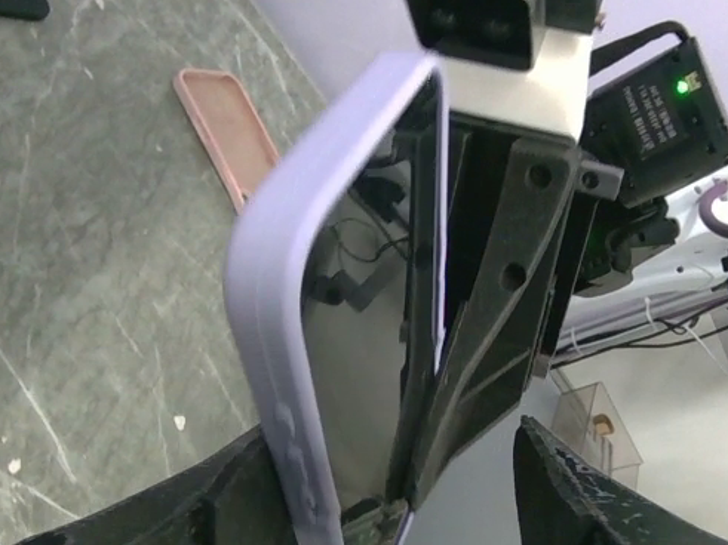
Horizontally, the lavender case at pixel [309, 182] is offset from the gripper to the left.
